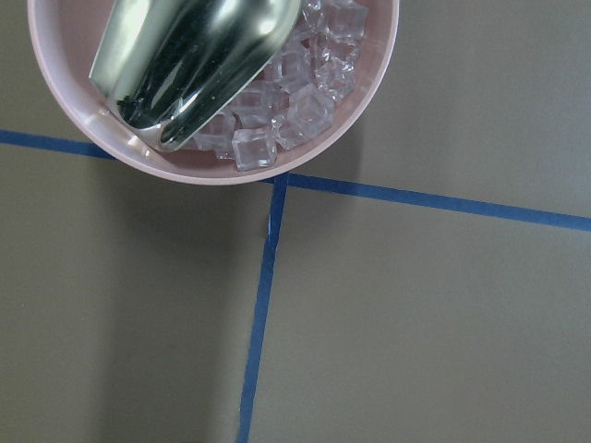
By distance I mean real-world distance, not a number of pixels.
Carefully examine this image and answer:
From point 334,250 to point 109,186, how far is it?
18.0 centimetres

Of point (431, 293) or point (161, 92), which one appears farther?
point (431, 293)

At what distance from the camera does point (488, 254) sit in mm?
333

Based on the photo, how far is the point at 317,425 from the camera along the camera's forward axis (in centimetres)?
33.0

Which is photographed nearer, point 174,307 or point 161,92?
point 161,92

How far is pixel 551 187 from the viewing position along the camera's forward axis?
33.5cm

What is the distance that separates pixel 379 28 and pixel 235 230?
17.2 centimetres

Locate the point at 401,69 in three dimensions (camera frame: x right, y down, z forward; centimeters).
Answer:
(8.1, -11.7, 33.1)

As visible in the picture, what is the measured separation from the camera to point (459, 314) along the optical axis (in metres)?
0.333

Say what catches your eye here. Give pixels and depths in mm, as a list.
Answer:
- pink bowl (222,173): 259 mm
- metal scoop (186,65): 254 mm

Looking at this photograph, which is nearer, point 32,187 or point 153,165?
point 153,165

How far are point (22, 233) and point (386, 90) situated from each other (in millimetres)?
300

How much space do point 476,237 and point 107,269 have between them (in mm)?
286

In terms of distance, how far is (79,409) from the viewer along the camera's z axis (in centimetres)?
32.7

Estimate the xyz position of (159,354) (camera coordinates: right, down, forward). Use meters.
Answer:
(-0.105, 0.104, 0.328)

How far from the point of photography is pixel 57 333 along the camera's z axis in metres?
0.326

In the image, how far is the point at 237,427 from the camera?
32.9 cm

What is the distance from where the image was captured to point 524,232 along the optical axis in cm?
33.4
